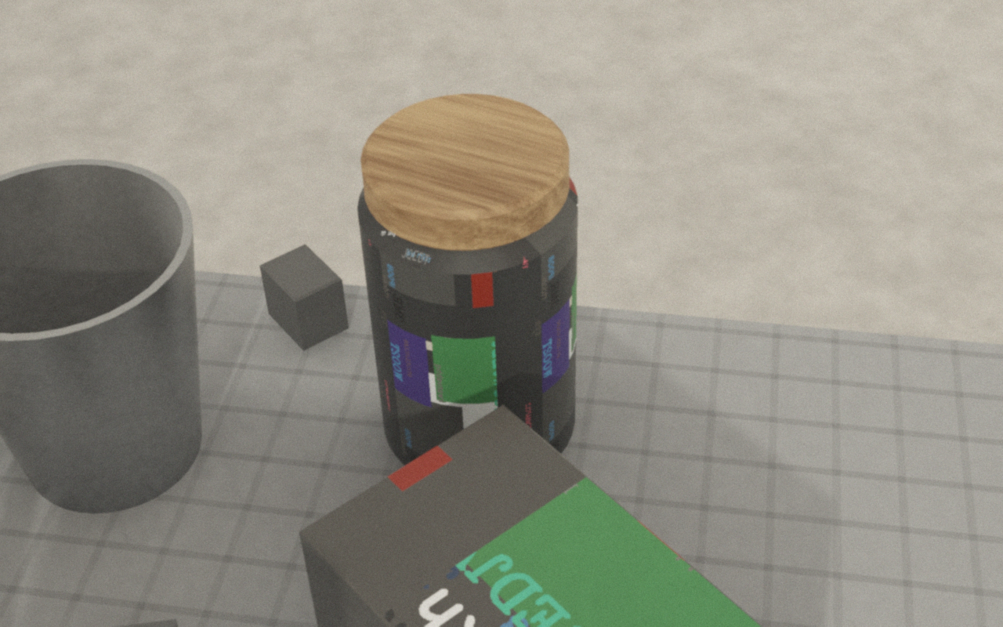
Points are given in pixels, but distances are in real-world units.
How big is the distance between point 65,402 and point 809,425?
25.2 centimetres

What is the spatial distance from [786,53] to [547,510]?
5.083 ft

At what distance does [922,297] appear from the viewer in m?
1.482

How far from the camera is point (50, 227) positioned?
478 mm

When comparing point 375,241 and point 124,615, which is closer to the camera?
point 375,241

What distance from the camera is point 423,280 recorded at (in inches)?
16.28

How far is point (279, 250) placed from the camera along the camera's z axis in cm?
156.7

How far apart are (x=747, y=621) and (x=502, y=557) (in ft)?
0.210

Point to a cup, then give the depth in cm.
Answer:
(112, 371), 42.7 cm

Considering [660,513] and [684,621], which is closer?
[684,621]

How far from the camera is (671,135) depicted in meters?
1.707

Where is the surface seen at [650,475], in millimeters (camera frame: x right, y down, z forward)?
(51, 56, 484)

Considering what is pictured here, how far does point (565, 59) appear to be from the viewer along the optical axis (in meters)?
1.837

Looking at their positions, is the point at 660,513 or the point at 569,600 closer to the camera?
the point at 569,600

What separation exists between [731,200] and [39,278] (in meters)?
1.208

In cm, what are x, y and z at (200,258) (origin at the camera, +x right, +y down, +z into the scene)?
(-33.3, -6.1, 156.0)

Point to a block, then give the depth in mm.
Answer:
[304, 296], 518 mm

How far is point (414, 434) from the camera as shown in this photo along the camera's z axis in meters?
0.465

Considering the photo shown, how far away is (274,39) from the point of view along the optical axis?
1.891 metres
